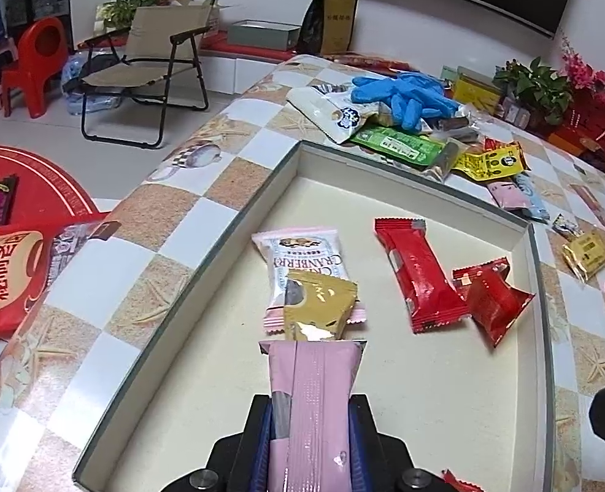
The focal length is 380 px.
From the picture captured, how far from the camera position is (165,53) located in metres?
1.40

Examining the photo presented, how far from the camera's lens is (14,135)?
1.47 metres

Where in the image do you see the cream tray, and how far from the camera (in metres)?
[471,385], 0.196 metres

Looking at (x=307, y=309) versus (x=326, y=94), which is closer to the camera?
(x=307, y=309)

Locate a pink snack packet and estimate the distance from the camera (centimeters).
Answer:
[315, 459], 9.2 centimeters

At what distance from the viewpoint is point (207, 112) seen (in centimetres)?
157.5

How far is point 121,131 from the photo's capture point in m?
1.44

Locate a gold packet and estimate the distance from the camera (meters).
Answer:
(321, 308), 0.197 meters

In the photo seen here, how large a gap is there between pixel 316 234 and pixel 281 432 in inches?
6.63

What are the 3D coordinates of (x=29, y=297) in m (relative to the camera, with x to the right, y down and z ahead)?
(-0.267, 0.037, 0.297)

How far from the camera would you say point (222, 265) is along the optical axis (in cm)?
22.2

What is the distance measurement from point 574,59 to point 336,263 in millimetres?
1575

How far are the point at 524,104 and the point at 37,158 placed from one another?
5.101 ft

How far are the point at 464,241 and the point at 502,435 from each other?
6.45 inches

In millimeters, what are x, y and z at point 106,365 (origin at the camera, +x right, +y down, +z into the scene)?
(-106, 60, 176)

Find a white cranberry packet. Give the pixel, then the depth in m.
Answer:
(302,256), 0.226 m

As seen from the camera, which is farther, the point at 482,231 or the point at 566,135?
the point at 566,135

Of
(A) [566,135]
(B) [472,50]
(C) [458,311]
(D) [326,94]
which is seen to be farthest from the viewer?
(B) [472,50]

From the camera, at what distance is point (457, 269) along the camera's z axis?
25.2cm

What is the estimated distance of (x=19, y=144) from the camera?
1.40 meters

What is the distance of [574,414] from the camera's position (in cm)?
18.9
